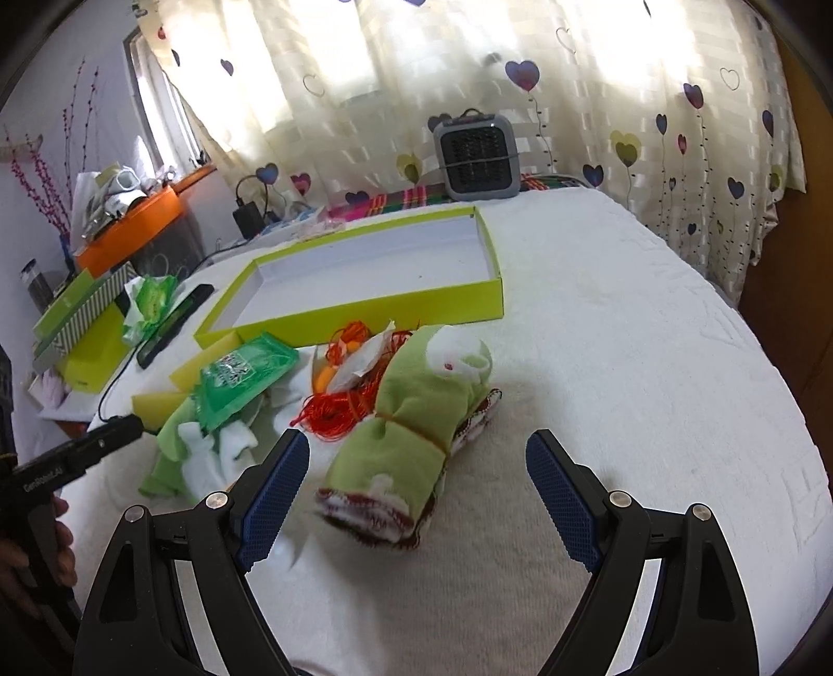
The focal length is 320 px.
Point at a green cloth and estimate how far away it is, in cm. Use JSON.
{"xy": [432, 386], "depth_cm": 13.8}
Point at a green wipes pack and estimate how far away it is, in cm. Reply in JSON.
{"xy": [235, 378], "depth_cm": 17.8}
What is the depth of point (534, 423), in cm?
16.1
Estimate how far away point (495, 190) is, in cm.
41.4
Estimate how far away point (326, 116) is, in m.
0.442
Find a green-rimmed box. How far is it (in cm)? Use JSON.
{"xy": [426, 268], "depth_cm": 29.4}
